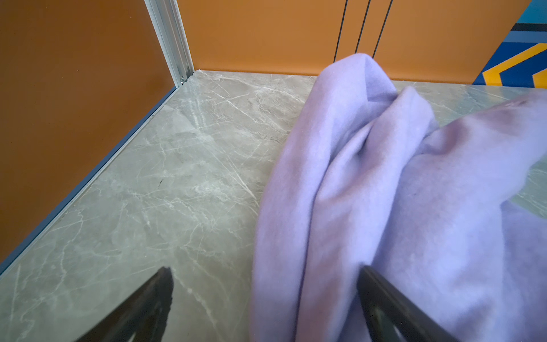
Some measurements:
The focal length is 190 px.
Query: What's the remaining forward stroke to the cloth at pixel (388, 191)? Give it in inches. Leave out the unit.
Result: 1.3
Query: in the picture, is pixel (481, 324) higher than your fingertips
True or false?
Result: false
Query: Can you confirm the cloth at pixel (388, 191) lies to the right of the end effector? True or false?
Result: true
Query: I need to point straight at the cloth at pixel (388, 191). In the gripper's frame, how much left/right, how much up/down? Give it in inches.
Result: 2.9 right, 1.0 up
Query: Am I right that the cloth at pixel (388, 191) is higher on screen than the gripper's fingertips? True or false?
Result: true
